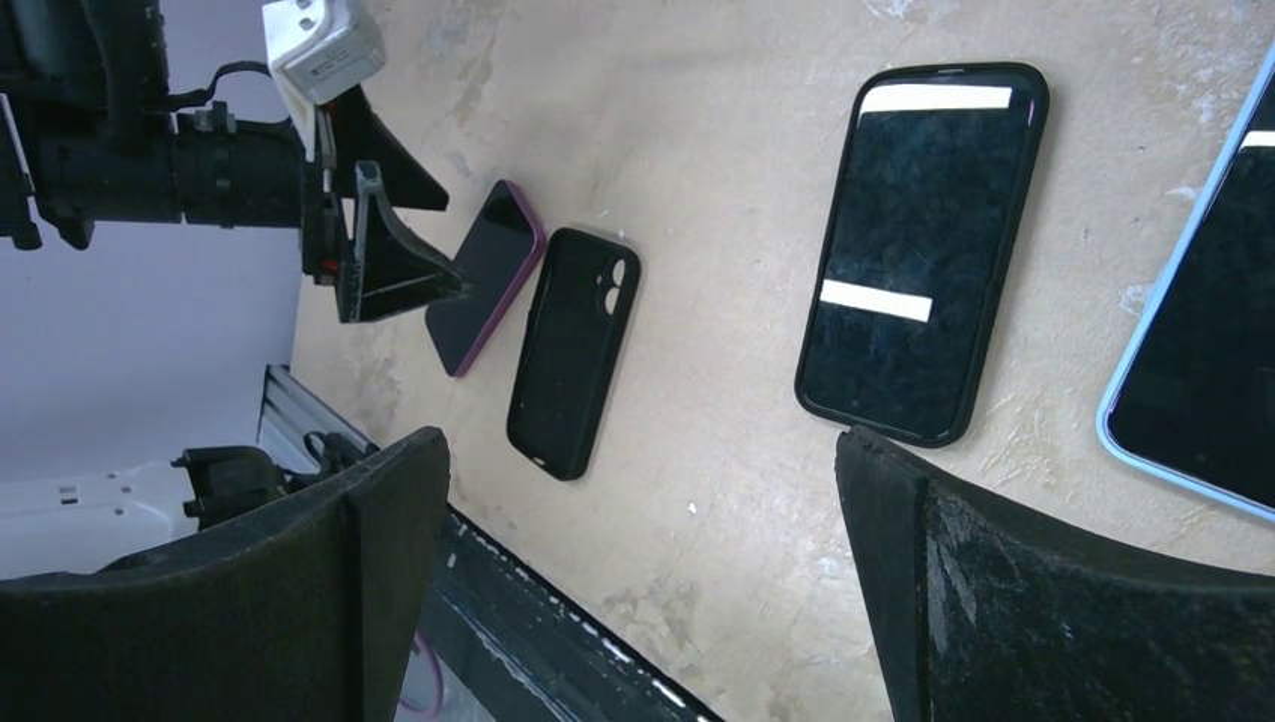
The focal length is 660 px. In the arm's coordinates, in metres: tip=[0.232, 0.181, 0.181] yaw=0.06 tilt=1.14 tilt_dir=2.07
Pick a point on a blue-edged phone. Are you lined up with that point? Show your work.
Blue-edged phone: at (1188, 402)
Spot straight below the gripper: (922, 427)
Gap right in the picture ≈ 0.088 m
Gap up in the picture ≈ 0.010 m
Picture right, in the arm's axes = (cos(yaw), sin(yaw)) = (cos(0.06), sin(0.06)) = (0.998, 0.060)
Picture up, in the arm's axes = (-sin(yaw), cos(yaw)) = (-0.060, 0.998)
Move = gap right · picture right + gap up · picture up = 0.088 · (0.998, 0.060) + 0.010 · (-0.060, 0.998) = (0.087, 0.015) m
Goal = tip + move = (0.232, 0.181) + (0.087, 0.015) = (0.319, 0.196) m
Length of the move = √(0.087² + 0.015²) = 0.088 m
Lined up (within 0.02 m)? 0.088 ≥ 0.02, so no
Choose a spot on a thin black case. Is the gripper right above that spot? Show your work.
Thin black case: at (573, 339)
Spot straight below the gripper: (922, 427)
Gap right in the picture ≈ -0.211 m
Gap up in the picture ≈ 0.054 m
Picture right, in the arm's axes = (cos(yaw), sin(yaw)) = (cos(0.06), sin(0.06)) = (0.998, 0.060)
Picture up, in the arm's axes = (-sin(yaw), cos(yaw)) = (-0.060, 0.998)
Move = gap right · picture right + gap up · picture up = -0.211 · (0.998, 0.060) + 0.054 · (-0.060, 0.998) = (-0.214, 0.041) m
Goal = tip + move = (0.232, 0.181) + (-0.214, 0.041) = (0.018, 0.222) m
Length of the move = √((-0.214)² + 0.041²) = 0.218 m
Lined up (within 0.02 m)? 0.218 ≥ 0.02, so no
